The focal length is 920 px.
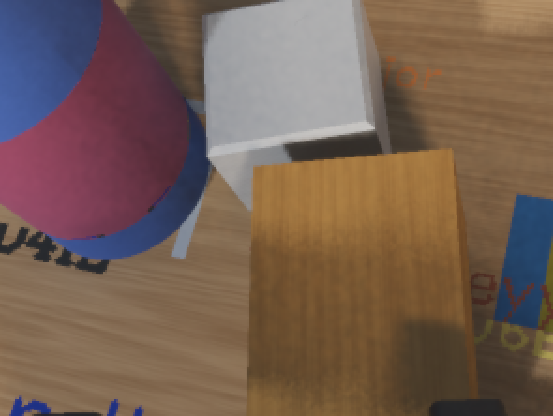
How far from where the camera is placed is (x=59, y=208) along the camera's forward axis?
0.621 feet

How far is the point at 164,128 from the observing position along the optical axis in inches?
7.67

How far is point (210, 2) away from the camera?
240mm

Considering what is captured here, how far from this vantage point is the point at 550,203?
0.199 m

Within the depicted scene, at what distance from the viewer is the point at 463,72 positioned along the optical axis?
21.5 centimetres

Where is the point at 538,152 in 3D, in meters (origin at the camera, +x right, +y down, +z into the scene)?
(0.058, -0.012, 0.204)

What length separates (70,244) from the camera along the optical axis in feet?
0.698

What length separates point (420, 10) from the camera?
0.224 metres

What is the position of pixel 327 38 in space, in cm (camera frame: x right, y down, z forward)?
(1.0, -3.5, 18.7)

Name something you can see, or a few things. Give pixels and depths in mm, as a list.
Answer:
- cube (291, 85): 185 mm
- block (357, 308): 160 mm

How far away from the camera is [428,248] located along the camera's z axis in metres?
0.161
